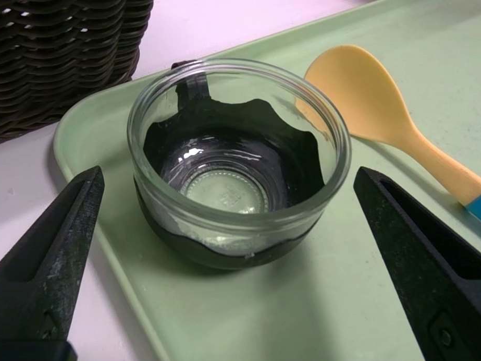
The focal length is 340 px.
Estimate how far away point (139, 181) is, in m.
0.114
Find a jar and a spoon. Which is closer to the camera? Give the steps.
Jar: at (233, 225), depth ≈ 9.7 cm
Spoon: at (346, 73), depth ≈ 17.8 cm
Depths: 9.7 < 17.8
Closer to the camera: jar
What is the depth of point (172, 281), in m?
0.135
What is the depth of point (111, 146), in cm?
17.1
